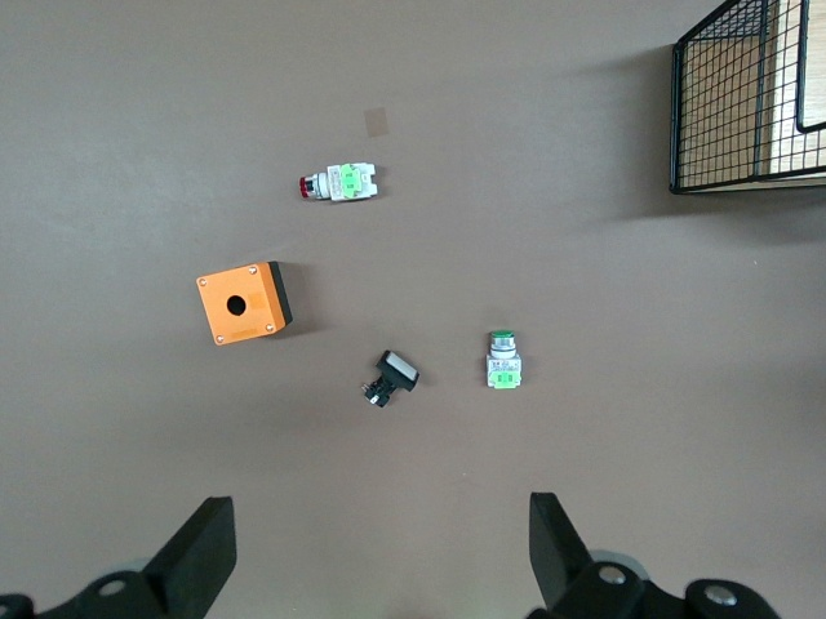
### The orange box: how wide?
about 0.084 m

